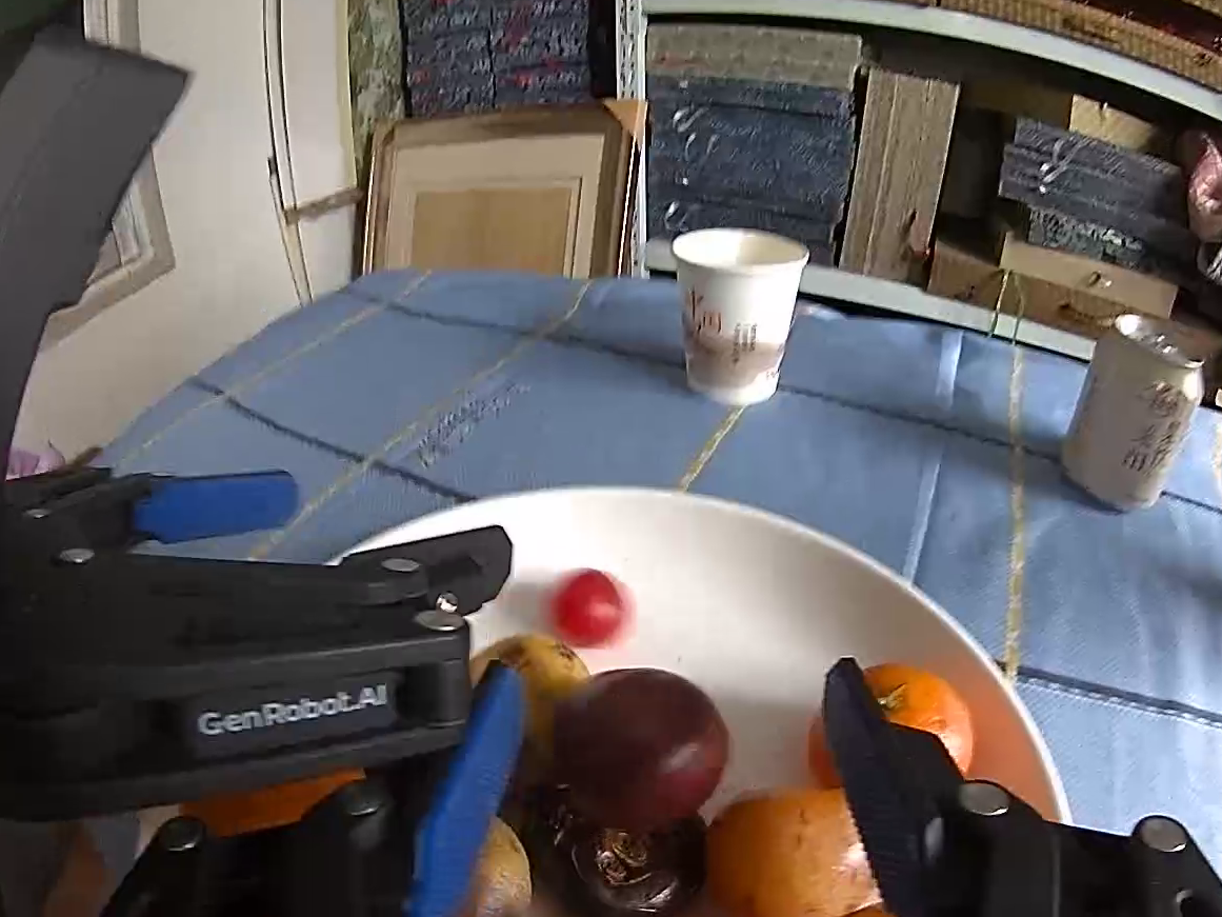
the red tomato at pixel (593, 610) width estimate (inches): 1.0
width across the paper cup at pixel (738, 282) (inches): 2.3
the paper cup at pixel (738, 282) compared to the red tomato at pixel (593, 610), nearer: red tomato
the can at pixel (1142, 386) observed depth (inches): 9.9
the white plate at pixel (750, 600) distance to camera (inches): 8.8
